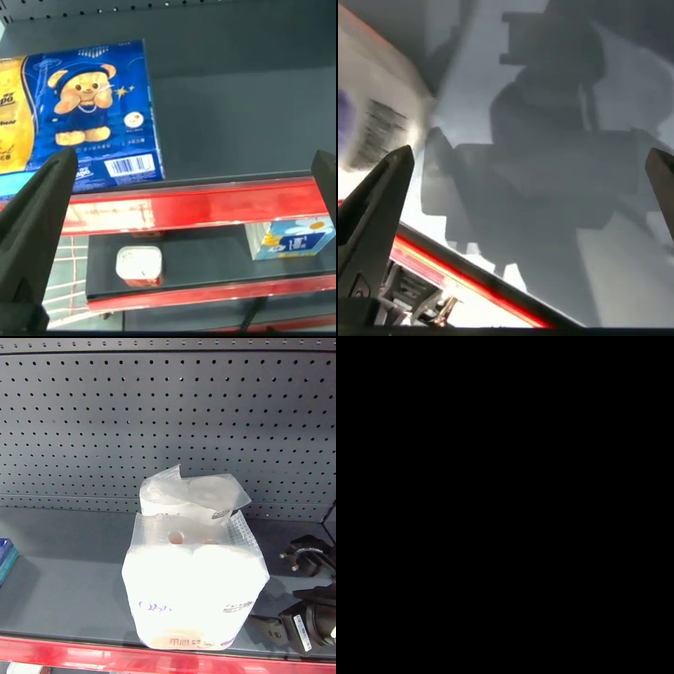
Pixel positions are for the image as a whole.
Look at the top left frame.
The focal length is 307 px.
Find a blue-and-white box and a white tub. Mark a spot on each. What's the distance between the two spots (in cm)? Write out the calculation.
Blue-and-white box: pixel (293, 239), depth ≈ 56.8 cm
White tub: pixel (139, 266), depth ≈ 58.3 cm
Difference across the image ≈ 29.4 cm
Depth difference = 58.3 − 56.8 = 1.5 cm
Straight-line distance = √(difference across the image² + depth difference²) = √(29.4² + 1.5²) = 29.4 cm
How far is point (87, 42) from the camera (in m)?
0.40
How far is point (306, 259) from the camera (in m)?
0.65
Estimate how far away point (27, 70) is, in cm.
30.3
